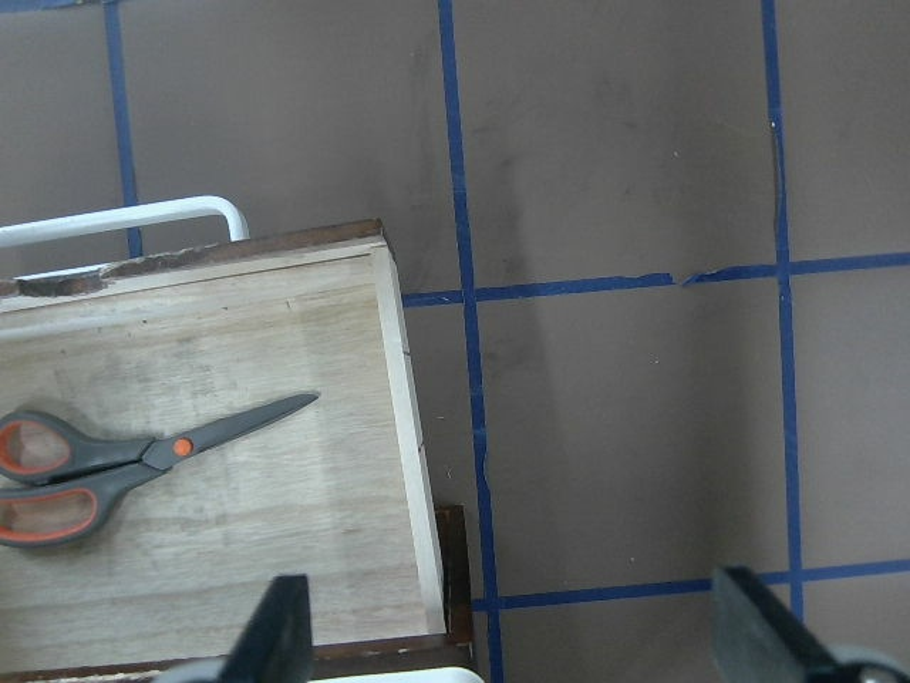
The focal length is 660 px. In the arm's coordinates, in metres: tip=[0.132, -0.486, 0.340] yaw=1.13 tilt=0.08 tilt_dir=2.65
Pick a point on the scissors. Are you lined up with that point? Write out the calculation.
Scissors: at (77, 475)
Where the gripper would land: (474, 411)
Gap right in the picture ~ -0.231 m
Gap up in the picture ~ -0.017 m
Picture right, in the arm's axes = (cos(yaw), sin(yaw)) = (cos(1.13), sin(1.13)) = (0.427, 0.904)
Picture up, in the arm's axes = (-sin(yaw), cos(yaw)) = (-0.904, 0.427)
Move = gap right * picture right + gap up * picture up = -0.231 * (0.427, 0.904) + (-0.017) * (-0.904, 0.427) = (-0.083, -0.216) m
Goal = tip + move = (0.132, -0.486) + (-0.083, -0.216) = (0.049, -0.702) m
Distance to move = sqrt((-0.083)**2 + (-0.216)**2) = 0.231 m
Lined up (within 0.02 m)? 0.231 >= 0.02, so no
